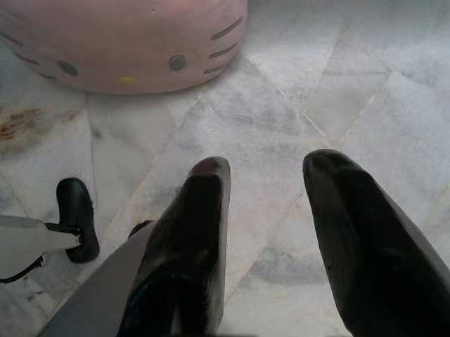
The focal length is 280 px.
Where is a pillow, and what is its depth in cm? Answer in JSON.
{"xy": [119, 41], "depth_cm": 43.1}
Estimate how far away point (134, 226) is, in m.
0.641
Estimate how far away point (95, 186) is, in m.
0.641
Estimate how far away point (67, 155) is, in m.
0.642
